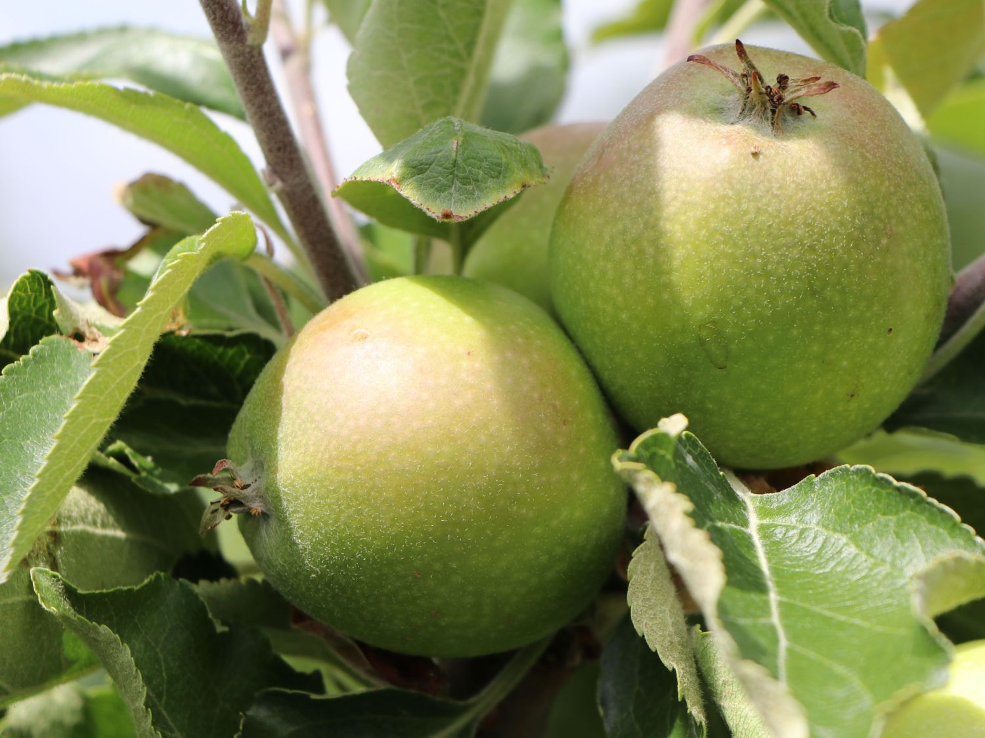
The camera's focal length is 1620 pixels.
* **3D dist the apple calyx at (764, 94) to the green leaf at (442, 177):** 46 mm.
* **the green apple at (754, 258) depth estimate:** 217 mm.
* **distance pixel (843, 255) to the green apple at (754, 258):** 12 mm.
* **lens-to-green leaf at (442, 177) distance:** 222 mm.
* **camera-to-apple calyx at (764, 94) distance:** 222 mm.
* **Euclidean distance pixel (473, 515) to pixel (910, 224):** 71 mm.
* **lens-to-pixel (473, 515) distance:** 218 mm.
